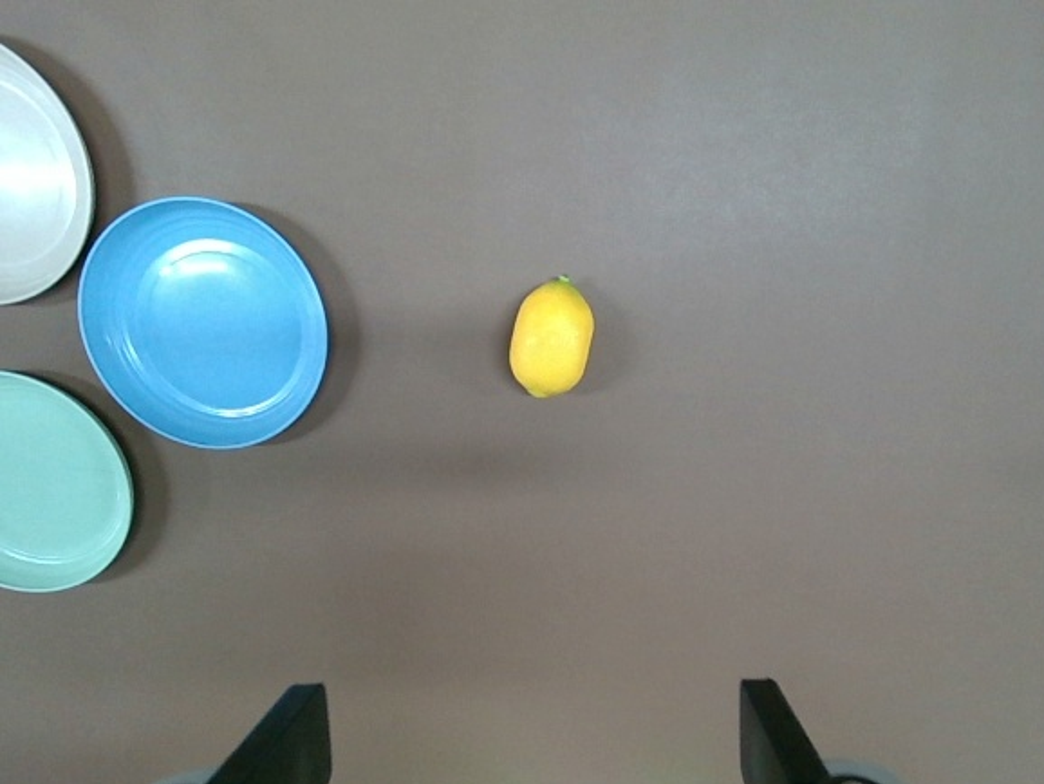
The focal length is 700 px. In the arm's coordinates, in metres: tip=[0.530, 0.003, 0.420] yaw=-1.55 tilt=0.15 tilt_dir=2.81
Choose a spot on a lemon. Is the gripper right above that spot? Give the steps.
Lemon: at (551, 338)
Spot straight below the gripper: (591, 374)
Error right in the image ≈ -0.027 m
Error up in the image ≈ 0.038 m
Image right, in the arm's axes = (cos(yaw), sin(yaw)) = (cos(-1.55), sin(-1.55)) = (0.021, -1.000)
Image up, in the arm's axes = (-sin(yaw), cos(yaw)) = (1.000, 0.021)
Move = error right × image right + error up × image up = -0.027 × (0.021, -1.000) + 0.038 × (1.000, 0.021) = (0.037, 0.028) m
New position = tip + move = (0.530, 0.003) + (0.037, 0.028) = (0.567, 0.031) m
Length of the move = √(0.037² + 0.028²) = 0.046 m
Lined up (within 0.02 m)? 0.046 ≥ 0.02, so no
